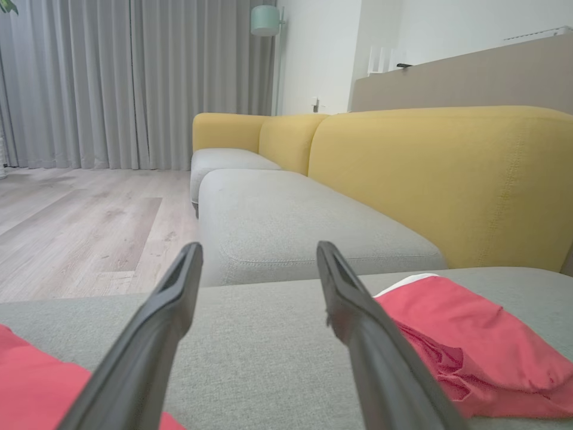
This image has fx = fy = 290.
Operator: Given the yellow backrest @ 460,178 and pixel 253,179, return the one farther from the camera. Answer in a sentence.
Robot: Pixel 253,179 is deeper.
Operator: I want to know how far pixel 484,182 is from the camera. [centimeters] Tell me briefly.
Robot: Estimated at 70.6 cm.
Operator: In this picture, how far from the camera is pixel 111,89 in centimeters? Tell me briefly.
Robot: Maybe 299.8 cm.
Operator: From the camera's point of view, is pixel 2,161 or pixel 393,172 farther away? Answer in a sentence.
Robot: Pixel 2,161 is further.
